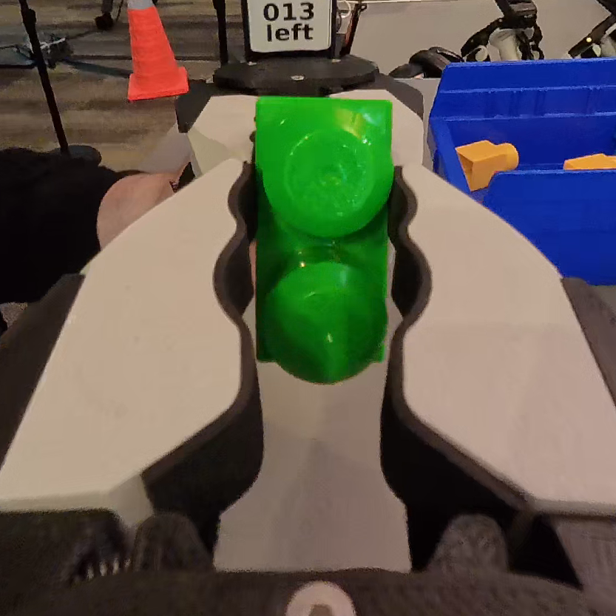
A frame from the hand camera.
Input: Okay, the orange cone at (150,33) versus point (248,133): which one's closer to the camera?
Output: Pretty sure it's point (248,133).
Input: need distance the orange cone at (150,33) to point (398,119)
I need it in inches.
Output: Estimated: 112.4 in.
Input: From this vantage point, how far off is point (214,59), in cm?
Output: Its depth is about 326.8 cm.
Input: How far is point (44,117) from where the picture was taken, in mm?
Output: About 2700 mm from the camera.
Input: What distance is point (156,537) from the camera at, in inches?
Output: I'd say 2.5 in.
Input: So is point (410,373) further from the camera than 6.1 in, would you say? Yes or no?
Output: No
